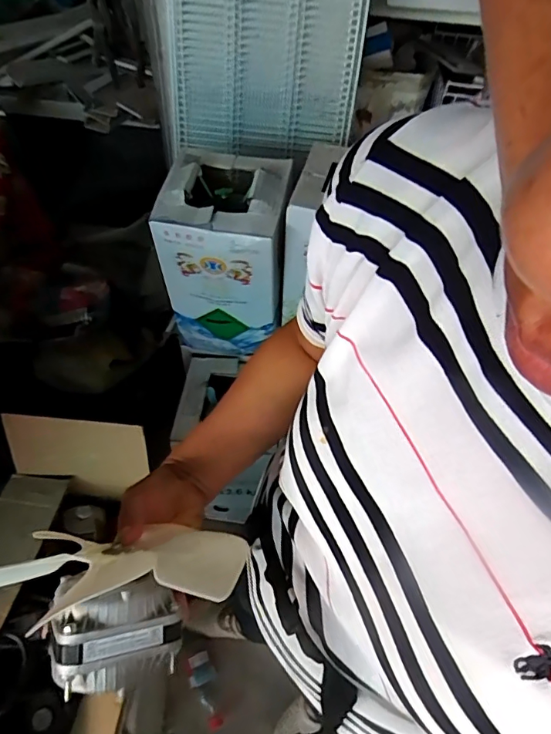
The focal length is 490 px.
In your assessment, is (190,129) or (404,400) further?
(190,129)

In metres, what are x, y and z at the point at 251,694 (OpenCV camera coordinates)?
(-0.057, 0.772, 1.149)

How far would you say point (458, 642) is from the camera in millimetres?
227

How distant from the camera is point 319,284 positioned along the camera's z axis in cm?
31.1

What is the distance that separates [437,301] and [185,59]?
121.4 centimetres

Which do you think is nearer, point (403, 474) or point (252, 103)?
point (403, 474)

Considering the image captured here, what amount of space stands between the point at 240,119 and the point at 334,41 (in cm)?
28.3

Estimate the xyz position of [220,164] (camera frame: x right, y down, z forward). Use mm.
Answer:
(-116, -430, 1029)

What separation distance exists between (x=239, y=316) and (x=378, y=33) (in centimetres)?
96.1

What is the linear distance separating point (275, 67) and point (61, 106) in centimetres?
80.5

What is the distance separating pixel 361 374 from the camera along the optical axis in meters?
0.272

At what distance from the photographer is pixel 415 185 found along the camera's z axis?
236mm

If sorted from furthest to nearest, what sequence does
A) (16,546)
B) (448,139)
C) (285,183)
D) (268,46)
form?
(268,46) > (285,183) > (16,546) > (448,139)

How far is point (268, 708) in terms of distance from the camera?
1149mm

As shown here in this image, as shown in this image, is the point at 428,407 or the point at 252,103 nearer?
the point at 428,407

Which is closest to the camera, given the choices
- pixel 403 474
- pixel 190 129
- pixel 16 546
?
pixel 403 474

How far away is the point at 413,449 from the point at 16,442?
0.868 meters

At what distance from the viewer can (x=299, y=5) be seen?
108.3cm

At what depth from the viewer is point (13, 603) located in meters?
0.847

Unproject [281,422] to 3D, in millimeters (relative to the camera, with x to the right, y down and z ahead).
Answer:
(6, 56, 491)

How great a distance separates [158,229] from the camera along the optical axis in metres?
0.939

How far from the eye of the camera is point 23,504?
0.917 meters

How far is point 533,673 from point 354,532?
106mm
